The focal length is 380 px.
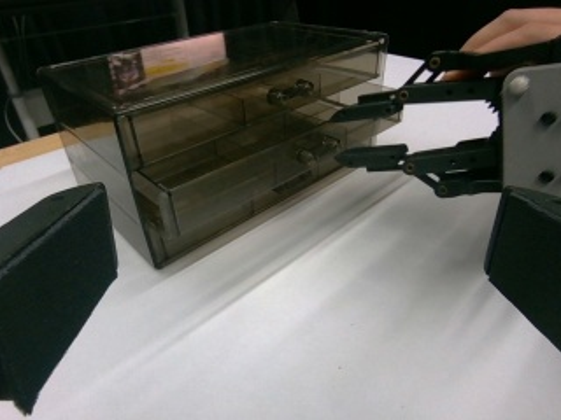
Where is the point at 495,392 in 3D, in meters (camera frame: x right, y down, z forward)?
(0.096, 0.082, 0.171)

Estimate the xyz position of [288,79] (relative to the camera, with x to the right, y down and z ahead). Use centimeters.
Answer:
(0.5, -8.7, 25.3)

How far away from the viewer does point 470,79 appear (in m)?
0.194

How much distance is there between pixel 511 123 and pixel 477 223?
14.9cm

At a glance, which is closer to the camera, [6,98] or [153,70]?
[153,70]

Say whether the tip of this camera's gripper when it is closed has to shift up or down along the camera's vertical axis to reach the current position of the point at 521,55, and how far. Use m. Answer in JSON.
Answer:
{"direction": "up", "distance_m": 0.073}

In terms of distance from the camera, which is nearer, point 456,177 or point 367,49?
point 456,177

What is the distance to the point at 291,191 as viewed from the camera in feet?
0.991

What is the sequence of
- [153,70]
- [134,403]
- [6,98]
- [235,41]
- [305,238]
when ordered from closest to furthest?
[134,403], [305,238], [153,70], [235,41], [6,98]

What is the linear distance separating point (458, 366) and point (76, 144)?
266mm

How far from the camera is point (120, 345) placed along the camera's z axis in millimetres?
196

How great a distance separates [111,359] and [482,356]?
184mm

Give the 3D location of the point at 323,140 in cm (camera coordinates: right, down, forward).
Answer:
(3.4, -5.5, 30.4)

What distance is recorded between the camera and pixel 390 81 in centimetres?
55.4

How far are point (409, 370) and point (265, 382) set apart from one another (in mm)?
68

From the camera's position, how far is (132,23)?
149.8 centimetres

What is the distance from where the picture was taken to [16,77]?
138.2 cm

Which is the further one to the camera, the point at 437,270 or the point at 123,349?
the point at 437,270

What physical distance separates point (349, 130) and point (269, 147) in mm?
91

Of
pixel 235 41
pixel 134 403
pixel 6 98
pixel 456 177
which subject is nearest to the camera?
pixel 134 403

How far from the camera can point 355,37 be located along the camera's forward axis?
1.028ft

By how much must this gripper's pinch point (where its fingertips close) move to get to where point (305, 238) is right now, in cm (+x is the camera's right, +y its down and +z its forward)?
(1.0, 1.8, 15.3)

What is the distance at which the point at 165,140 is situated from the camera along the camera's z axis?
0.209 metres

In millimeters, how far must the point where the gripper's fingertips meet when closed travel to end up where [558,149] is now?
99

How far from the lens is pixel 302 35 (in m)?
0.351

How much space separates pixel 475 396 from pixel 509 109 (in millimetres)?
124

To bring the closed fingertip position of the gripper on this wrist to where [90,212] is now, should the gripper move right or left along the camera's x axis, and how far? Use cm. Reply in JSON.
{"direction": "left", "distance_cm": 4.8}
